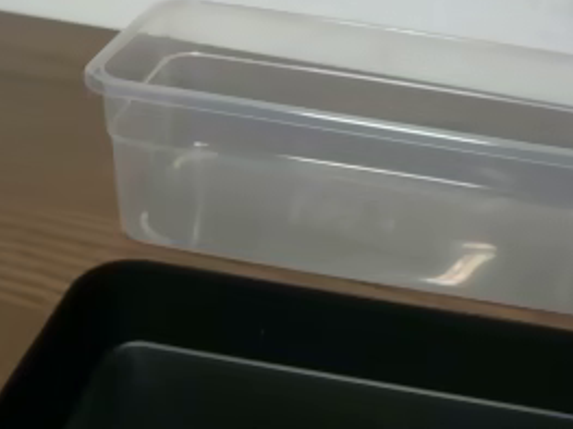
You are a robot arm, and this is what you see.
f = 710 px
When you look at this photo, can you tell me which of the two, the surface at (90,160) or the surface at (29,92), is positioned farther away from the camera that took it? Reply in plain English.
The surface at (29,92) is further.
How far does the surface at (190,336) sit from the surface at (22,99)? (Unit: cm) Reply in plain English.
Straight line: 28.1 cm.
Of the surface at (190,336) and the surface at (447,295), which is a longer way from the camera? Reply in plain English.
The surface at (447,295) is further.
